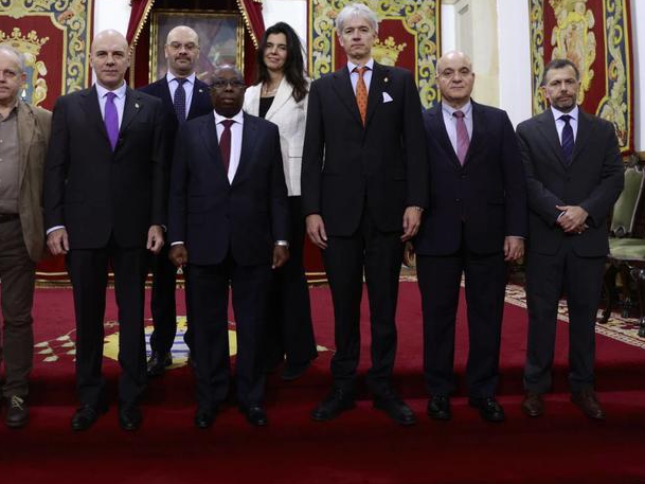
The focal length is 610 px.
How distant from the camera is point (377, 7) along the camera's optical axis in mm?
7801

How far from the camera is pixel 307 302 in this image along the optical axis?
271 cm

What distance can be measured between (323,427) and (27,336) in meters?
1.24

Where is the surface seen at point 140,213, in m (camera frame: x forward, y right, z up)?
(2.30, -0.70, 0.11)

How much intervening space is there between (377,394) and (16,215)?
1.61m

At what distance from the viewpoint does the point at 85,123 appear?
7.40ft

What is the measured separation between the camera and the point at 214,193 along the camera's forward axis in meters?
2.32

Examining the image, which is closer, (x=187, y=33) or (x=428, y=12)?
(x=187, y=33)

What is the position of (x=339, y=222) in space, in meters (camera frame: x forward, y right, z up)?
(2.39, 0.06, 0.07)

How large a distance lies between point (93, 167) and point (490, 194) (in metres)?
1.55

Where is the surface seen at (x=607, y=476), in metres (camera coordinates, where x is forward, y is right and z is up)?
(2.33, 1.04, -0.86)

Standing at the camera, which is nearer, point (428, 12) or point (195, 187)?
point (195, 187)

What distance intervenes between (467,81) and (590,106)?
150 inches

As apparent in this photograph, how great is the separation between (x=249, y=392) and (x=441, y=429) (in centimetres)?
79

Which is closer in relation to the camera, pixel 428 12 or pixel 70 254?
pixel 70 254

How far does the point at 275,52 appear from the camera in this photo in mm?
2591

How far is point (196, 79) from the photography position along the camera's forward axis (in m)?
2.76

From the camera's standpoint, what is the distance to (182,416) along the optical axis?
8.07ft

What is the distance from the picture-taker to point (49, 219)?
2234 mm

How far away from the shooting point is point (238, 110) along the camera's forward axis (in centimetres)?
238

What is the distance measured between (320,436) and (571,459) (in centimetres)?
98
